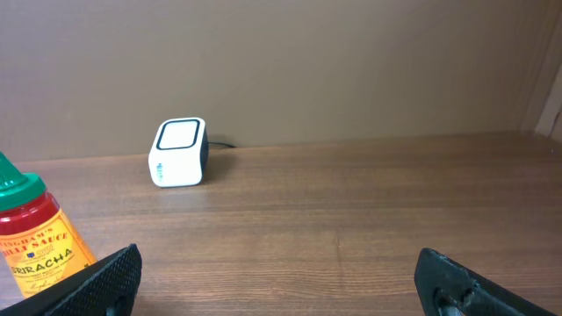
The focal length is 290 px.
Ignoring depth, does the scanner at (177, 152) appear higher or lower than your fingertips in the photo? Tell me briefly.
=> In the photo, the scanner at (177, 152) appears higher than the fingertips.
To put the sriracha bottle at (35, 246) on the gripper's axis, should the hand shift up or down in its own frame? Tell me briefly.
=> It's down.
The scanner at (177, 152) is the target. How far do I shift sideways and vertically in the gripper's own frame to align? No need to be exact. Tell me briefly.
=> Go 18 centimeters to the left and 13 centimeters down.
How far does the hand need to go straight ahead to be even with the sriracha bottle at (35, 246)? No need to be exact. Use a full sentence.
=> In the pointing direction, the distance still to close between the jaws and the sriracha bottle at (35, 246) is 10 centimeters.
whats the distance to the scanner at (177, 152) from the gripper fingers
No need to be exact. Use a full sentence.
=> The separation between the fingertips and the scanner at (177, 152) measures 43 centimeters.
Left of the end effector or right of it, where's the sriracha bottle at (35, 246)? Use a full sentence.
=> To line up with the sriracha bottle at (35, 246), the gripper must shift left.
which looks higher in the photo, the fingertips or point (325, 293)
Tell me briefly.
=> In the photo, the fingertips appear higher than point (325, 293).
